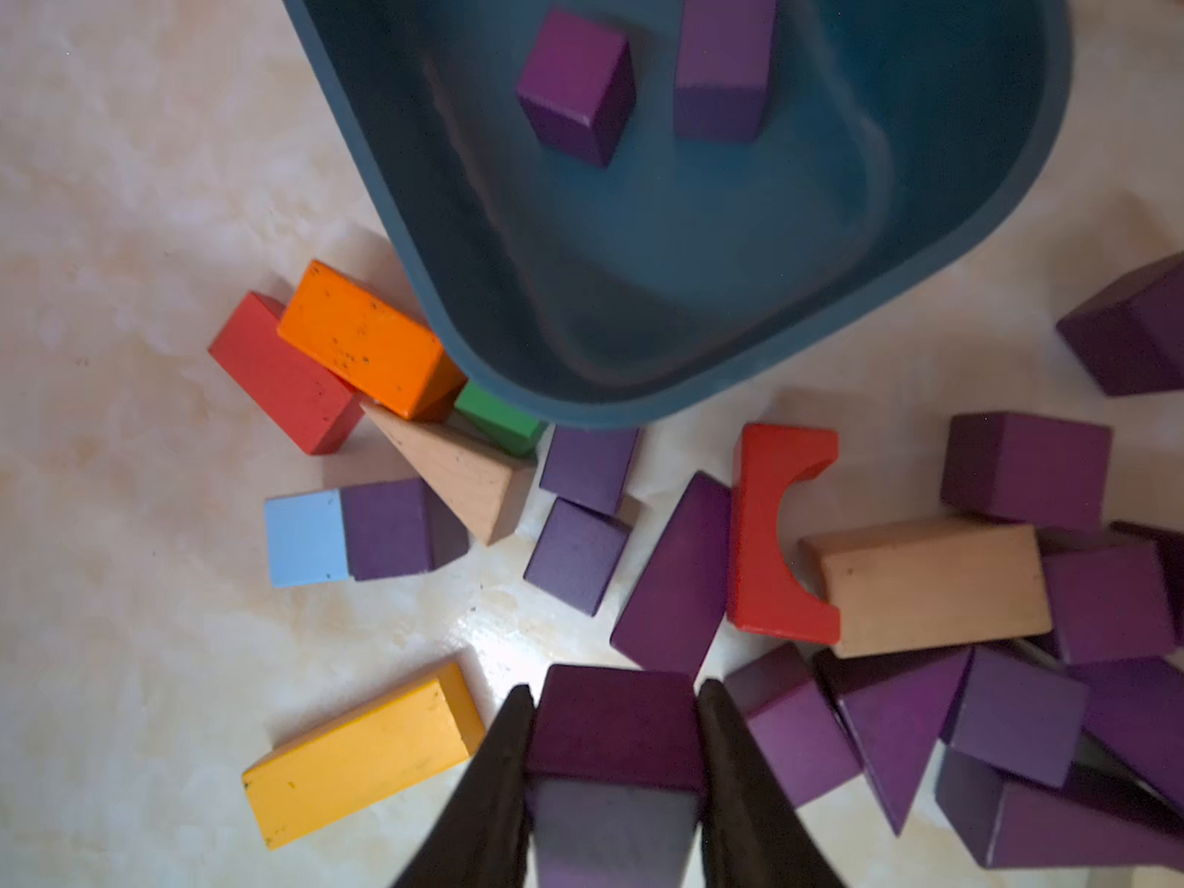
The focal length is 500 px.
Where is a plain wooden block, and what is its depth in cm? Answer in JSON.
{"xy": [933, 590], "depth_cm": 14.5}
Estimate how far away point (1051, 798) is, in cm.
13.9
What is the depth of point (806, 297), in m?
0.176
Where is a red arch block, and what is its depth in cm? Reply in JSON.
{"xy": [758, 533], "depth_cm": 14.6}
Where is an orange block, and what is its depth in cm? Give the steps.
Position in the image: (367, 338)
Endpoints: (349, 383), (397, 310)
Apparent size = sqrt((397 - 349)**2 + (383 - 310)**2) = 87 px
Physical size ~ 2.9 cm
Depth = focal length * physical size / apparent size = 500 * 2.9 / 87 = 16.7 cm
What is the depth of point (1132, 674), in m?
0.152
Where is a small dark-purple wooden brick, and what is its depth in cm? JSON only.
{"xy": [615, 730], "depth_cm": 8.1}
